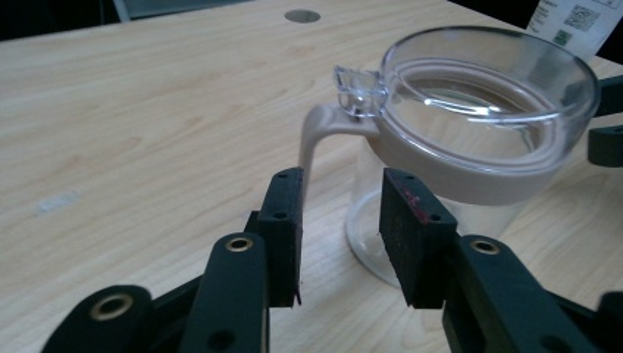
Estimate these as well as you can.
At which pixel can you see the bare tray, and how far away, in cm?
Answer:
Can't see any bare tray.
Locate a thin beige handle and estimate the distance from the camera (cm).
Answer:
(310,128), 13 cm
